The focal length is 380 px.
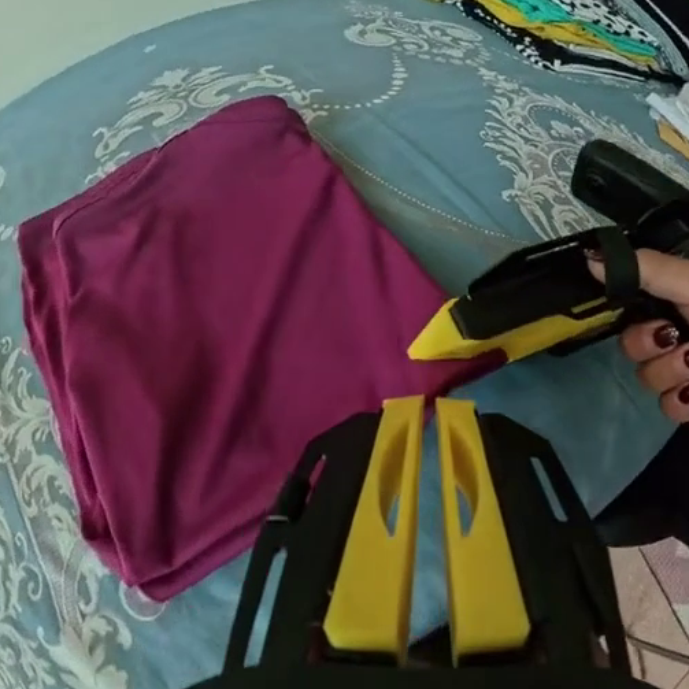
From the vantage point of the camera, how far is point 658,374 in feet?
0.476

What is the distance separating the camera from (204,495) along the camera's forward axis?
197mm

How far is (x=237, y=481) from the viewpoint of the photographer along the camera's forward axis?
0.203 metres

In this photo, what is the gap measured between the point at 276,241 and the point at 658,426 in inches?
12.66

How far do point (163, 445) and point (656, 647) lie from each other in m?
1.036

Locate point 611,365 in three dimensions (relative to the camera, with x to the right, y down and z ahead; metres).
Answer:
(0.195, 0.009, 0.239)

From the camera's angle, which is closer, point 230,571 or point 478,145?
point 230,571

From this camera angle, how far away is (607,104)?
45.5 cm

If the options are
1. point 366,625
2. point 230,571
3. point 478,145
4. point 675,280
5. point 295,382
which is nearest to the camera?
point 366,625

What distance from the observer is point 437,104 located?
1.333 ft

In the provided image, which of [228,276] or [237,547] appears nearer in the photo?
[237,547]

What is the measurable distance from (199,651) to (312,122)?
46.0cm

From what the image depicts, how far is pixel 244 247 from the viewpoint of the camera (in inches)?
11.15

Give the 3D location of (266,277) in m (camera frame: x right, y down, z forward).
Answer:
(-0.055, -0.047, 0.270)

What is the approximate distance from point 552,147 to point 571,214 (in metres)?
0.118

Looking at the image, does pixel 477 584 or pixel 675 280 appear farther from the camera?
pixel 675 280

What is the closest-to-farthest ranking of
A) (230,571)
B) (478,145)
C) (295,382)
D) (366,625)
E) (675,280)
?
(366,625), (675,280), (230,571), (295,382), (478,145)

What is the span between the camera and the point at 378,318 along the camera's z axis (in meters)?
0.258

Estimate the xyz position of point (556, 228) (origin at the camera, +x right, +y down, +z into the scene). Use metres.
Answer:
(0.189, -0.115, 0.314)

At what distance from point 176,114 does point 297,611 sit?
51.6cm

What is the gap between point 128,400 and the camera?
217 mm

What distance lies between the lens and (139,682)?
6.06 inches

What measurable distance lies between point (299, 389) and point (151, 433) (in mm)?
92
